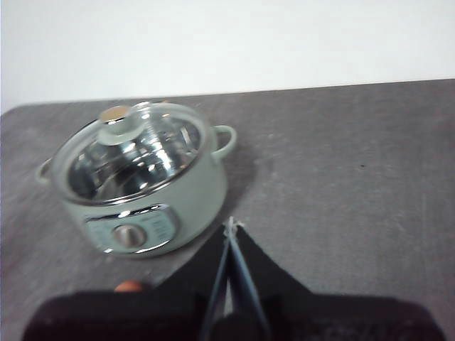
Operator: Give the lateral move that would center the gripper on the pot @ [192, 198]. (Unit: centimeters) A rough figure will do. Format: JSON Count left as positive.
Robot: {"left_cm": 5}
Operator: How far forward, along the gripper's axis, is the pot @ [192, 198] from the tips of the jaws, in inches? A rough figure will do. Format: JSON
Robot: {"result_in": 11}
